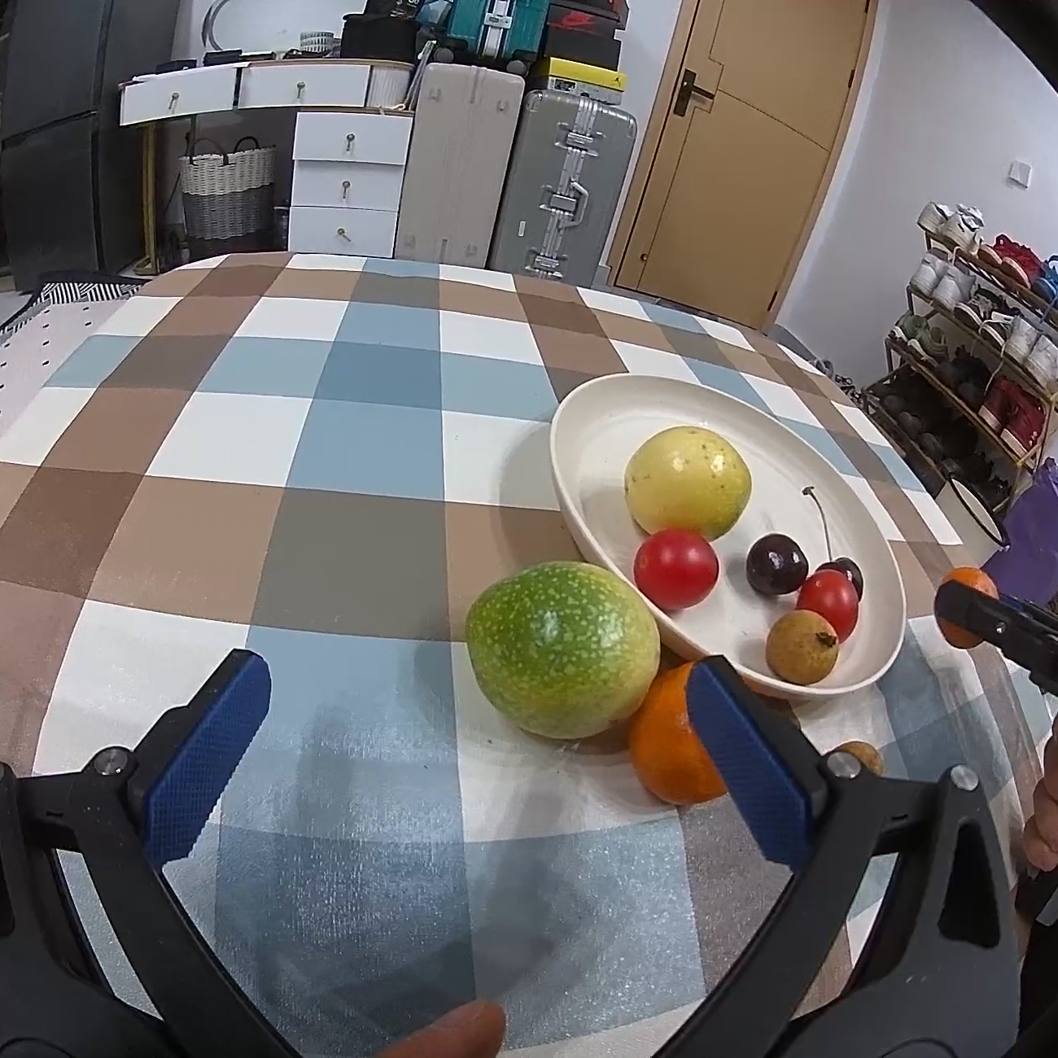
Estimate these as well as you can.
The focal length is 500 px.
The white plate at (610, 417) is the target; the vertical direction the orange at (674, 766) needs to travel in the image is up.
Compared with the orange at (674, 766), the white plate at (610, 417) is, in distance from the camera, farther.
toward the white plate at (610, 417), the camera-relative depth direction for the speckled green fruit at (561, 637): farther
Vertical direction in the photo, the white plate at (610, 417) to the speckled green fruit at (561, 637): down.
